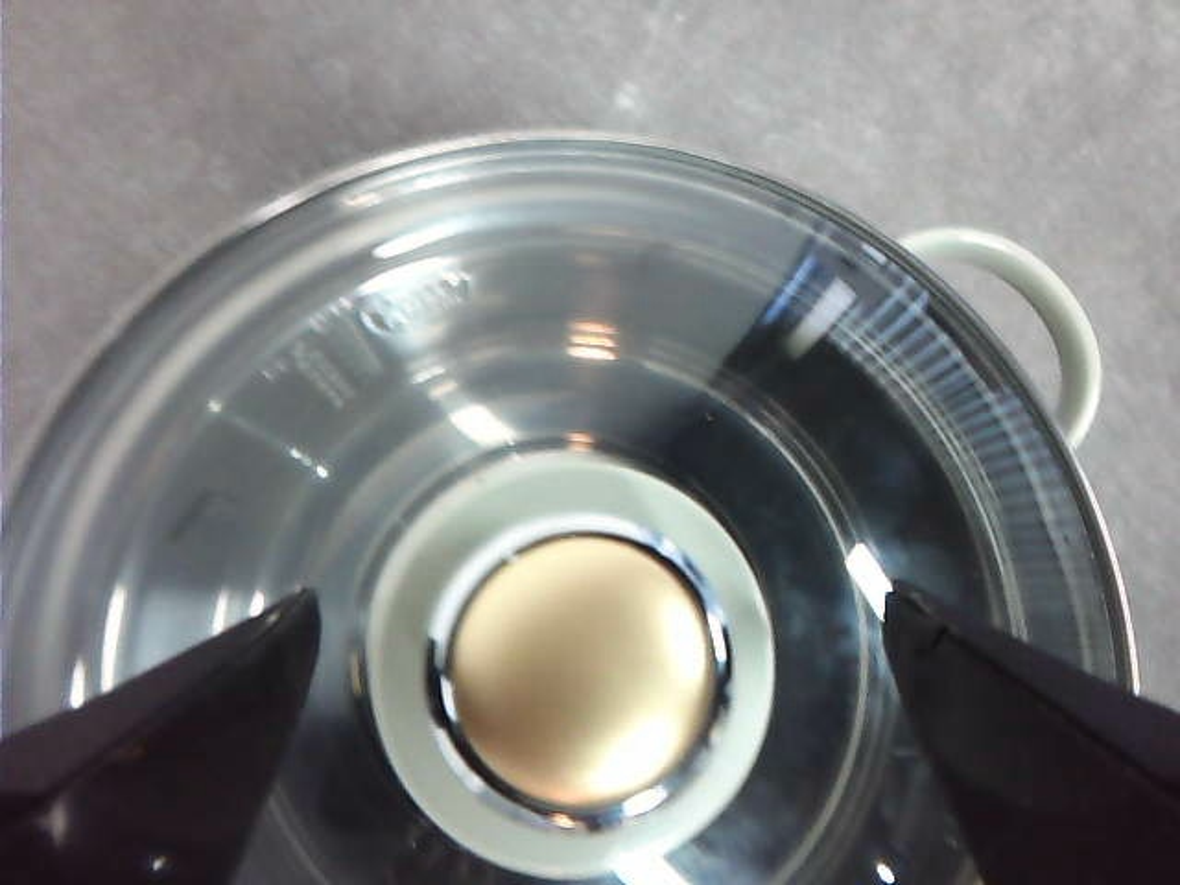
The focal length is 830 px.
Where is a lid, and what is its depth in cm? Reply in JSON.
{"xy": [476, 360], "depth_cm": 22.3}
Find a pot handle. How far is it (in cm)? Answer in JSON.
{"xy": [992, 253], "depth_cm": 23.1}
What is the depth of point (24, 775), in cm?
7.8
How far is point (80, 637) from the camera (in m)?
0.180
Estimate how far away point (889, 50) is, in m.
0.380
